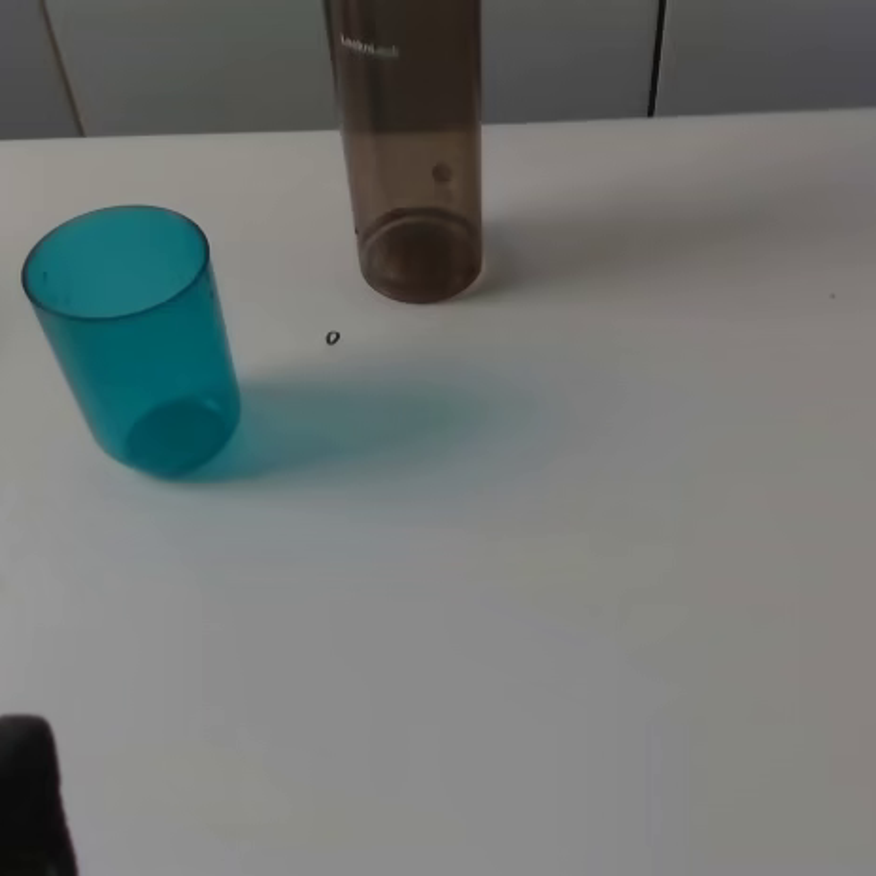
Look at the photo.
How far from the tips of my gripper is the bottle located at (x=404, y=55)? The gap from the gripper tips to the bottle is around 15.8 inches.
